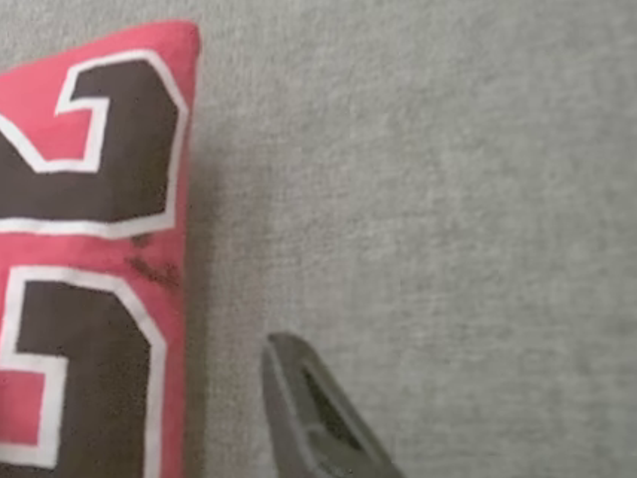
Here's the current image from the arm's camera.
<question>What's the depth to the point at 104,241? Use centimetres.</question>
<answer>Roughly 10.8 cm.</answer>
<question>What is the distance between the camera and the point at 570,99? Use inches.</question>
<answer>The point at 570,99 sits about 5.4 in away.</answer>
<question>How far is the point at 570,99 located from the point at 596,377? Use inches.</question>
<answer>approx 1.9 in</answer>
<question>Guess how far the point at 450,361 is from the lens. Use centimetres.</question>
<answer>Somewhere near 11.6 cm.</answer>
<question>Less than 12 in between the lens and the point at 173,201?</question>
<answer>yes</answer>
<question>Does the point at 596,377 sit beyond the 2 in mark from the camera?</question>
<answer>yes</answer>
